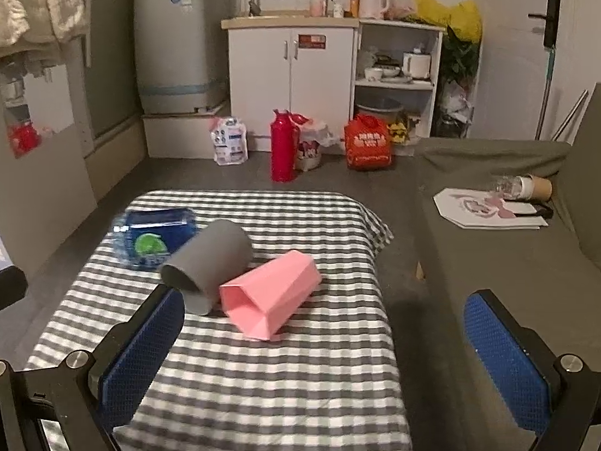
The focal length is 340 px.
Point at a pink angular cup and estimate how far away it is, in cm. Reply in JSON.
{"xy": [260, 301], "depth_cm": 28.9}
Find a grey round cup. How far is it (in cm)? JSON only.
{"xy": [218, 254], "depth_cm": 34.4}
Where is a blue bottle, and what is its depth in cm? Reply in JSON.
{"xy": [145, 237], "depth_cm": 36.6}
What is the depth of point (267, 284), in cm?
30.9
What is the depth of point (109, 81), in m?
1.474
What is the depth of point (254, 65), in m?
1.757
